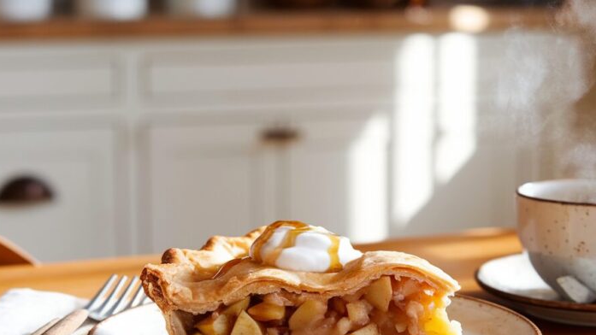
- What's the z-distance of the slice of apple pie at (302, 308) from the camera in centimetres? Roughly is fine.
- 75 centimetres.
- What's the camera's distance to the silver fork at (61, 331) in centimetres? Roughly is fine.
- 77 centimetres.
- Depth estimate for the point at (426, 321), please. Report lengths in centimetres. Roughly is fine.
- 76 centimetres.
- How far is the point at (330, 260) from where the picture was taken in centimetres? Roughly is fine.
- 76 centimetres.
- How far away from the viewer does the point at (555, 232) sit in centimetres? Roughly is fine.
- 85 centimetres.
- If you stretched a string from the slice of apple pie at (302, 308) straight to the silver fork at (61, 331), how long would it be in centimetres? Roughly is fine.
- 12 centimetres.
